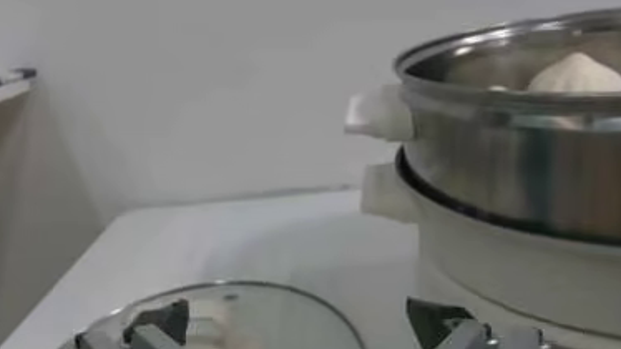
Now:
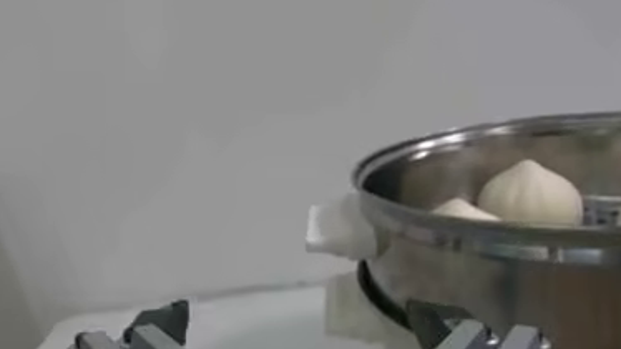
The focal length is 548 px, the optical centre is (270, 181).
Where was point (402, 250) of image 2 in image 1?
[438, 129]
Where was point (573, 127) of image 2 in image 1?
out of view
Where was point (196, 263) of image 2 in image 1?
[244, 164]
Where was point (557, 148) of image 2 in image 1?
[612, 44]
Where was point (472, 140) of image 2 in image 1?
[521, 35]
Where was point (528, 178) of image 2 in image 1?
[577, 69]
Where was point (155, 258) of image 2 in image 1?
[205, 158]
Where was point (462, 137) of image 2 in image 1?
[511, 32]
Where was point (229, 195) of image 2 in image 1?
[277, 97]
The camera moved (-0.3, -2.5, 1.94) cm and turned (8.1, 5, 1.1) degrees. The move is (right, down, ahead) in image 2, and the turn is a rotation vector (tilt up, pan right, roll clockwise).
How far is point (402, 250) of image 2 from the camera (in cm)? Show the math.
Match in image 1: (438, 129)
Lens distortion: small
Corrected for the turn = (438, 129) rotated by (-8.1, -5, -1.1) degrees = (386, 204)
Parallax in y = 204 − 250 = -46 px
Pixels from centre = 204 − 181 = 23 px
Depth = (focal length × move down − pixels from centre × move ahead) / parallax = (548 × (-2.5) − 23 × 1.94) / (-46) = (-1370 − 44.62) / (-46) = -1414.62 / (-46) = 30.8 cm
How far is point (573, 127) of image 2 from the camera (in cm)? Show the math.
Match in image 1: out of view, so can't triangulate
Estimated depth ≈ 45.8 cm
